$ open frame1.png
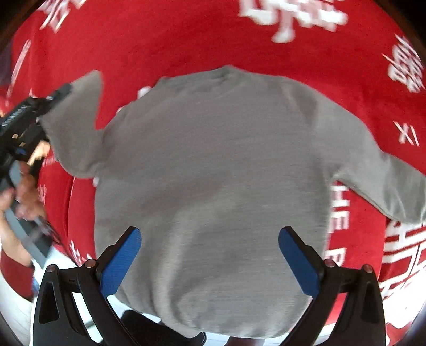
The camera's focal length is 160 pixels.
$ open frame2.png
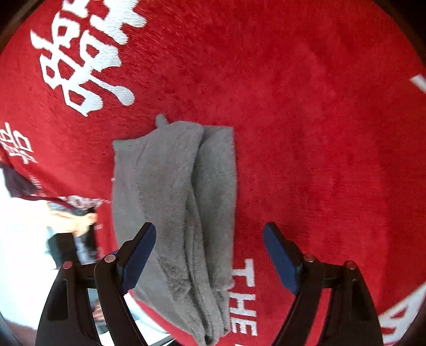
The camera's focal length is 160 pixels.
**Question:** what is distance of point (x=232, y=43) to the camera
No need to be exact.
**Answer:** 5 inches

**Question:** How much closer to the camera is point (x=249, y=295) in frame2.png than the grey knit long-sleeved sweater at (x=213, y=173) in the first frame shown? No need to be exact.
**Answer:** 4 inches

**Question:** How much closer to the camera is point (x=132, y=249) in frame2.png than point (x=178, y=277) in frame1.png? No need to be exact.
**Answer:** 5 inches

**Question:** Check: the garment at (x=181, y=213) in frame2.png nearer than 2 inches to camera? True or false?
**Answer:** false

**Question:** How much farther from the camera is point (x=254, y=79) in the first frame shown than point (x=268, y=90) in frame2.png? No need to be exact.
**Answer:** 5 inches

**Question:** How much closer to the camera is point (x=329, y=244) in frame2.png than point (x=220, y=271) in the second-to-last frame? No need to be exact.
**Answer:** 4 inches

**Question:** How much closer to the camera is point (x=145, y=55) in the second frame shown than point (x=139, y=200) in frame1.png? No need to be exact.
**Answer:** 4 inches

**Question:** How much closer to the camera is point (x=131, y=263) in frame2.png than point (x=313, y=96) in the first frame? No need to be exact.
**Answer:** 6 inches

